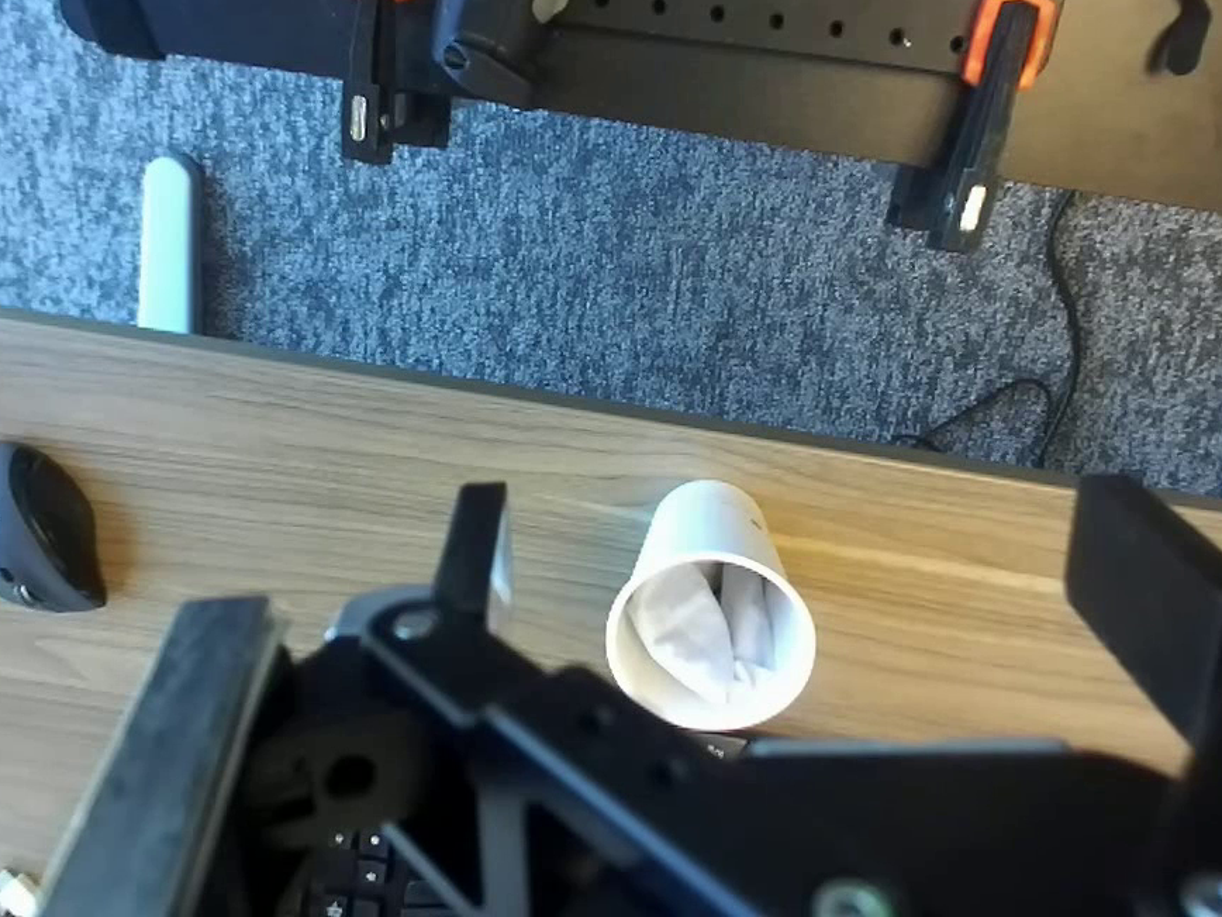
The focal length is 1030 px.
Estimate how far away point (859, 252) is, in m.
1.20
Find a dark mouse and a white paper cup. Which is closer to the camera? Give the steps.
Dark mouse: pixel (24, 520), depth: about 54.5 cm
White paper cup: pixel (706, 531), depth: about 46.8 cm
Depths: 46.8 < 54.5
Answer: white paper cup
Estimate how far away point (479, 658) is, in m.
0.11
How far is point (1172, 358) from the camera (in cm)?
119.7
